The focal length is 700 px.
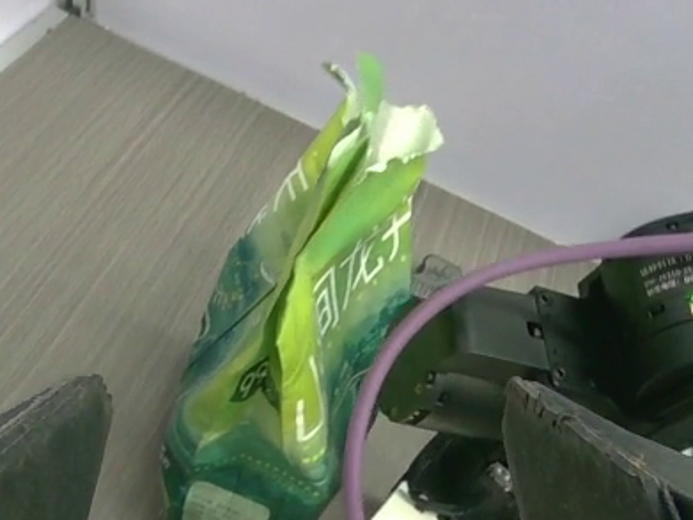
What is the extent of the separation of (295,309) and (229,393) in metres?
0.05

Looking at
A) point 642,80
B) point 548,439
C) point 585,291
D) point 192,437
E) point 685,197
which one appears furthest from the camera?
point 685,197

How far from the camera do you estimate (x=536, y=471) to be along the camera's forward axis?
0.412ft

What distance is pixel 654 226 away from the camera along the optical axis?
0.28 meters

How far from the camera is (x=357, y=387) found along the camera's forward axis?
16.88 inches

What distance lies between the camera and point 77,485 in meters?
0.12

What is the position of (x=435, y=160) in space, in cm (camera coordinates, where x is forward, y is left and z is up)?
(75.0, -9.3, 10.4)

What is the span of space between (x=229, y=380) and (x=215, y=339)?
0.405 ft

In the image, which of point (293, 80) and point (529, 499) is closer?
point (529, 499)

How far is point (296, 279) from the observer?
0.942 ft

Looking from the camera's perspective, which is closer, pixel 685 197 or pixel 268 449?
pixel 268 449

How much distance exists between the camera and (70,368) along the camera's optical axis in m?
0.49

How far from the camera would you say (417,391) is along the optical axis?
0.941 feet

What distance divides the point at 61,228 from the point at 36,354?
4.68 inches

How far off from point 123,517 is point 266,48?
48.7 cm

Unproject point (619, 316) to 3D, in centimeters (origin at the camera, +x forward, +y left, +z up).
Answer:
(28.0, -10.9, -2.3)

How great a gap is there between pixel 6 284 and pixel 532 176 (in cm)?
51.4

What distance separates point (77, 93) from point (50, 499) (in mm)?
620

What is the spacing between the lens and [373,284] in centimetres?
41.2

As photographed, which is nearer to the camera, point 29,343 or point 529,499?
point 529,499

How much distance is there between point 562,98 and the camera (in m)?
0.67

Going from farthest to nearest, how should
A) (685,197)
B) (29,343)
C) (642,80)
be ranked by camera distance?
(685,197), (642,80), (29,343)

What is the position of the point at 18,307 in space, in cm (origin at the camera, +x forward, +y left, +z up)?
(50.9, 24.6, -3.6)
